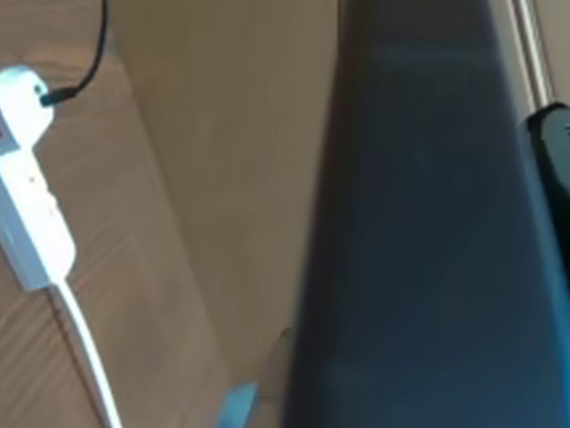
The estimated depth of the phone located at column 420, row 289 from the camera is 5.4 centimeters.
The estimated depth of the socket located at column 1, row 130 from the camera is 55.2 centimeters.
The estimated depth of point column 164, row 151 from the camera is 98.7 centimeters.
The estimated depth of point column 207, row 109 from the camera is 96.8 centimeters.
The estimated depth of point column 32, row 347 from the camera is 60.4 centimeters.
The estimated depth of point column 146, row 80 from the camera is 96.8 centimeters.
